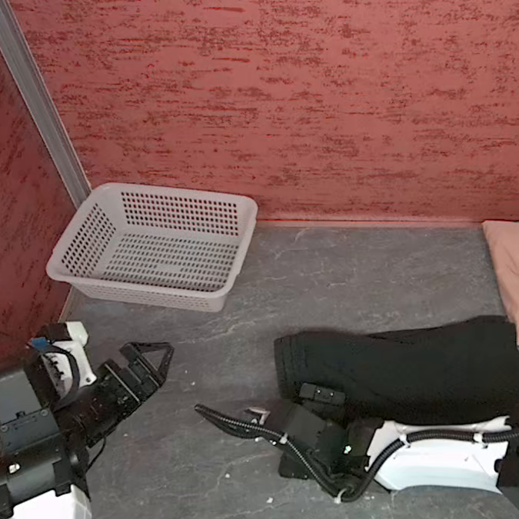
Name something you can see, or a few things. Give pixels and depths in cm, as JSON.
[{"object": "white plastic basket", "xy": [176, 247], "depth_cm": 118.8}]
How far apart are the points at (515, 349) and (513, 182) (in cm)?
36.6
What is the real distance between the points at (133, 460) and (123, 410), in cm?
29.9
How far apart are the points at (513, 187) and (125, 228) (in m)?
0.844
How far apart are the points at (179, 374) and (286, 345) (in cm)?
21.8
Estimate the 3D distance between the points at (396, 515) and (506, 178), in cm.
70.7
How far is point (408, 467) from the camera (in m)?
0.590
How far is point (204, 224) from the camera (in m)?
1.183
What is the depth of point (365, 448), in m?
0.641
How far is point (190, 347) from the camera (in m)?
1.035
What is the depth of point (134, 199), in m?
1.170
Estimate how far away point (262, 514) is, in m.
0.850
